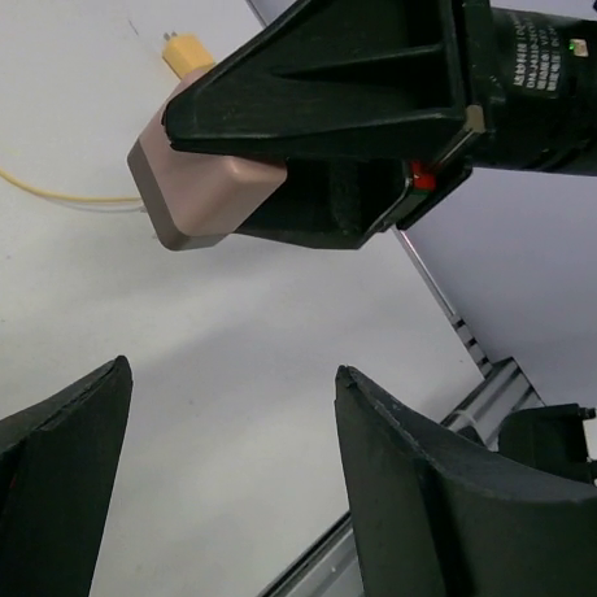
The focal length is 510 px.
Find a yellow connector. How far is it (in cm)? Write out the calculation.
Pixel: (183, 55)
Edge pixels: (173, 68), (200, 44)
Apparent span = √((200 − 173)² + (68 − 44)²) = 36 px
Actual span ≈ 4.1 cm
Depth = focal length × actual span ÷ apparent span = 510 × 4.1 ÷ 36 = 58.1 cm
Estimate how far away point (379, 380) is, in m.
0.52
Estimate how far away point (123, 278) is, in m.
0.40
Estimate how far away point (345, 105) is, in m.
0.14
